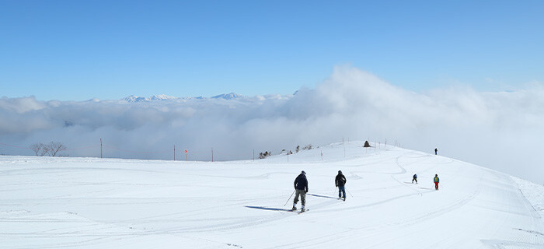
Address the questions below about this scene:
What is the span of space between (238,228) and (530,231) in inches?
592

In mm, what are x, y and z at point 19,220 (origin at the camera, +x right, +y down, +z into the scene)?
(-9826, 3740, 13445)

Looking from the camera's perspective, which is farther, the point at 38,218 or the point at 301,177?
the point at 301,177

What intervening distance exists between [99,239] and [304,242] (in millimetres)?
6828

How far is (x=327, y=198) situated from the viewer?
21.8 meters

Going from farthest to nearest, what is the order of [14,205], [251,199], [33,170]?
[33,170]
[251,199]
[14,205]

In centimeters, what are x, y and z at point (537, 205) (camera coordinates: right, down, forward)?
(2074, 635, 2697)

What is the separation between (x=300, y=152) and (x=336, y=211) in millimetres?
50199

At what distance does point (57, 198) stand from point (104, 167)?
31.5 feet

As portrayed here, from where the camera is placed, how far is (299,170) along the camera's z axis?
119 ft

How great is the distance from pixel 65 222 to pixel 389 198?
18383mm

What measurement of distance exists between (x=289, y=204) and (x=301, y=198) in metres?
2.50

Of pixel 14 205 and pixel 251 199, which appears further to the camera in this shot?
pixel 251 199

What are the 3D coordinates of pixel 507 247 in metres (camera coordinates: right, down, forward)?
(9.62, 4.99, 14.08)

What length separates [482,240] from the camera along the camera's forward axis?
14.8 m

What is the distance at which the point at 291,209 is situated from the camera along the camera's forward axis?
17.5 meters

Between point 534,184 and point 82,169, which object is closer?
point 82,169

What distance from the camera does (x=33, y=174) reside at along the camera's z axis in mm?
23078

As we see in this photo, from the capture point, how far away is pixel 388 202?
21.3m

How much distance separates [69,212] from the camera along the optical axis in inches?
595

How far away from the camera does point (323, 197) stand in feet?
72.1

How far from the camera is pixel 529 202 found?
2870 centimetres

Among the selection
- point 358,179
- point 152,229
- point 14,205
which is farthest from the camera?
point 358,179
